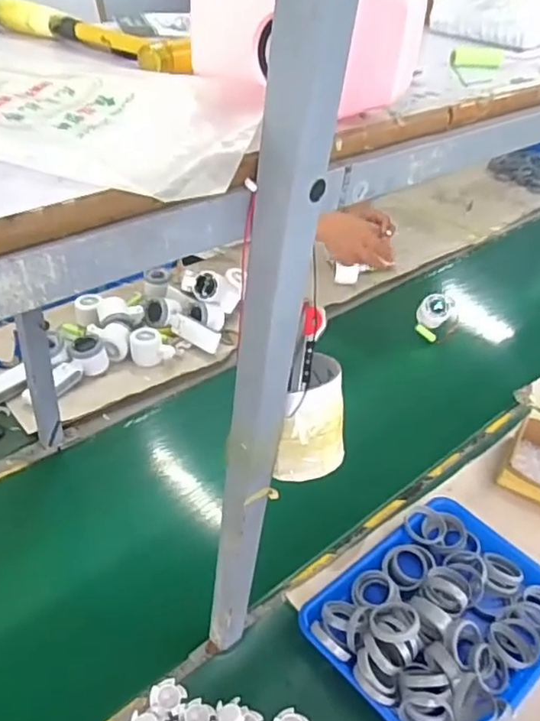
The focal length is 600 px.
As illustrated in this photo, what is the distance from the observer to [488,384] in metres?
1.131

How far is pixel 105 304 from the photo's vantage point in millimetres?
1139

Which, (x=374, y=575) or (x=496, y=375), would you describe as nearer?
(x=374, y=575)

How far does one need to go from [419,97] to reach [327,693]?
621mm

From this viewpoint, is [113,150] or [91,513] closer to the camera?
[113,150]

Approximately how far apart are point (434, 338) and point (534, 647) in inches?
25.87

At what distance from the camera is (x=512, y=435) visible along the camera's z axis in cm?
102.7

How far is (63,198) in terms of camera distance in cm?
29.8

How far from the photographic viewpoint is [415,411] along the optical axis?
1.134m

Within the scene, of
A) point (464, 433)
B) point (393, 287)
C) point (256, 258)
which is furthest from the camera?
point (393, 287)

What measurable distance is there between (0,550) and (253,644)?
0.406 metres

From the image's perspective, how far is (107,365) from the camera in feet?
3.504

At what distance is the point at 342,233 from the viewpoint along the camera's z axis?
122.7 cm

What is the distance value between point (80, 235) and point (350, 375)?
0.934 meters

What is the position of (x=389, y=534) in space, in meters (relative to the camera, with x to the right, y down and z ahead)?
(0.170, 0.251, 0.845)

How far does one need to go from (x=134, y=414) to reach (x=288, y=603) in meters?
0.433

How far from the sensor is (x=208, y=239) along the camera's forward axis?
1.198 ft

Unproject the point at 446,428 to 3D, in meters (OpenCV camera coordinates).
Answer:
(0.319, 0.127, 1.096)

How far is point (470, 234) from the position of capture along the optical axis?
1.659 metres

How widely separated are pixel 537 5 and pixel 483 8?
0.198 ft

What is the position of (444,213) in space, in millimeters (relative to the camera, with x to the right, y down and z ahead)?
(485, -401, 1763)

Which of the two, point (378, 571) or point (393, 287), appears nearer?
point (378, 571)

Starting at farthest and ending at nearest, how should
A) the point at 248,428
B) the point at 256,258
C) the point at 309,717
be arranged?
1. the point at 309,717
2. the point at 248,428
3. the point at 256,258
